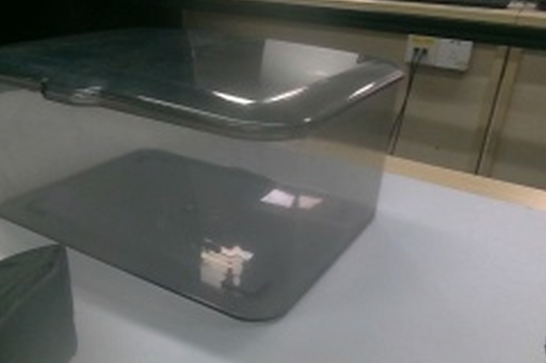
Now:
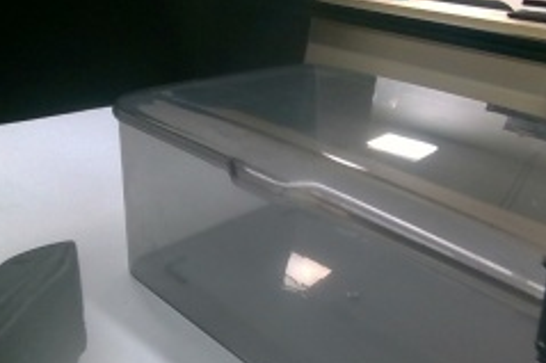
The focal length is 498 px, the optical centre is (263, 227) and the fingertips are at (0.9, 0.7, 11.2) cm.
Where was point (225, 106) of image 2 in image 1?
[46, 52]
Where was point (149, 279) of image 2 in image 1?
[13, 215]
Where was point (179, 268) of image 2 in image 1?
[40, 204]
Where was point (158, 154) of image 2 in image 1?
out of view
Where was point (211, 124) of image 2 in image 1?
[30, 62]
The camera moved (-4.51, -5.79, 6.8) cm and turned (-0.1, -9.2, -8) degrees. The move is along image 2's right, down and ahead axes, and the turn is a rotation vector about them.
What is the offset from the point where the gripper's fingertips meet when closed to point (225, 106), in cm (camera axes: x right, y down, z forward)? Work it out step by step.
Match in image 1: (46, 52)
Lens distortion: small
With the camera's turn undone = (46, 52) rotated by (0.1, 9.2, 8) degrees = (160, 38)
Shift in y = 38 - 106 = -68 px
Pixels from centre = 38 - 227 = -189 px
Depth = (focal length · move down - pixels from centre · move ahead) / shift = (498 · (-5.79) - (-189) · 6.8) / (-68) = (-2883.42 - (-1285.2)) / (-68) = -1598.22 / (-68) = 23.5 cm
Right of the camera = (x - centre x) · depth / focal length = (225 - 263) · 23.5 / 498 = -1.8 cm
Down from the camera = (y - centre y) · depth / focal length = (106 - 227) · 23.5 / 498 = -5.7 cm
Offset = (right, down, depth) - fingertips = (-1.8, -5.7, 23.5) - (0.9, 0.7, 11.2) = (-2.7, -6.4, 12.3) cm
Would the fingertips close on that exact spot? no
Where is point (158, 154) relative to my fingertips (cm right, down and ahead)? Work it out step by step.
Match in image 1: out of view, so can't triangulate
Depth ≈ 23.1 cm
Right of the camera = (x - centre x) · depth / focal length = (158 - 263) · 23.1 / 498 = -4.9 cm
Down from the camera = (y - centre y) · depth / focal length = (154 - 227) · 23.1 / 498 = -3.4 cm
Offset = (right, down, depth) - fingertips = (-4.9, -3.4, 23.1) - (0.9, 0.7, 11.2) = (-5.8, -4.1, 11.9) cm
Would the fingertips close on that exact spot? no
